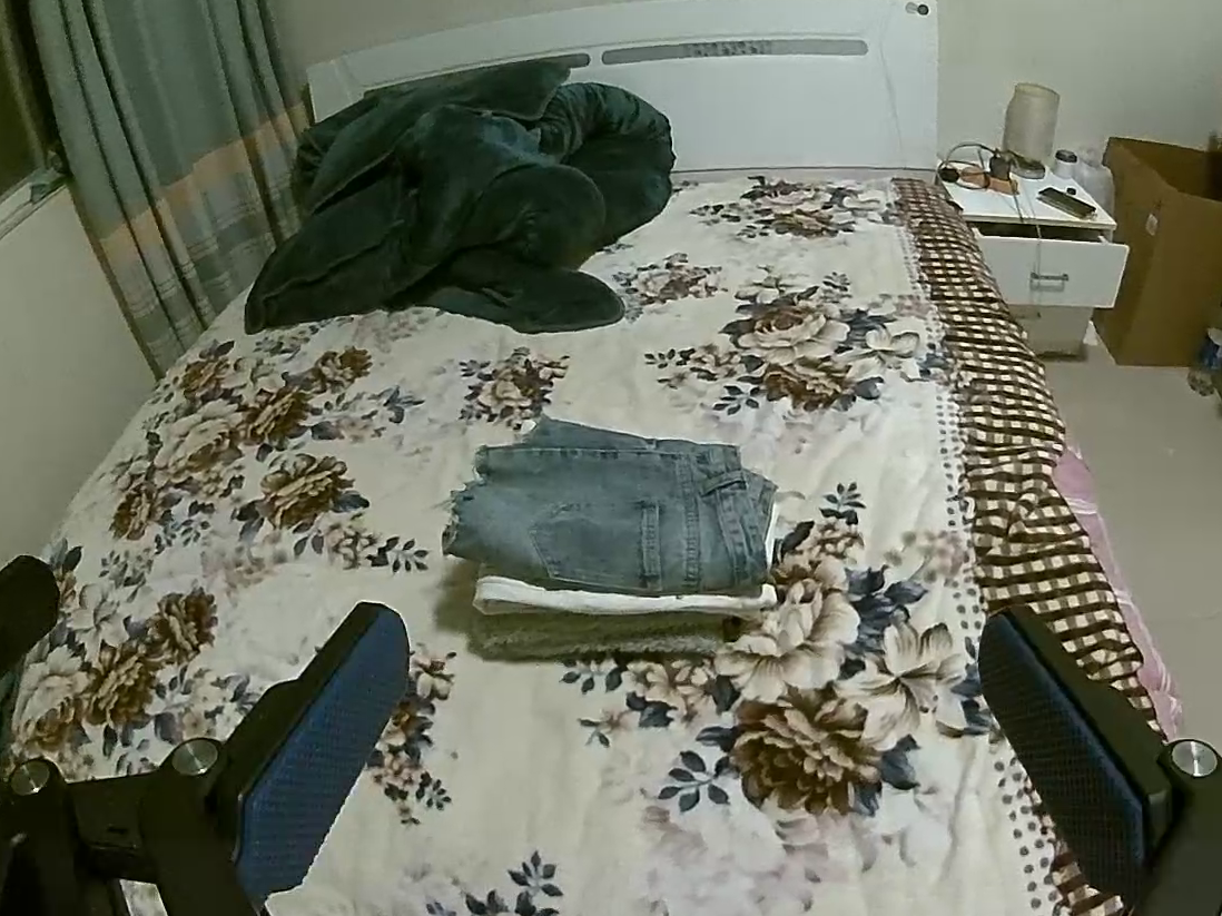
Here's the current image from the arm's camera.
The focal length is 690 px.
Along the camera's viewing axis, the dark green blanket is 46.5 inches out.
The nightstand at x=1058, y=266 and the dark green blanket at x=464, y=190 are 55.1 inches apart.
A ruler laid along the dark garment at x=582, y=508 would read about 12.5 inches.
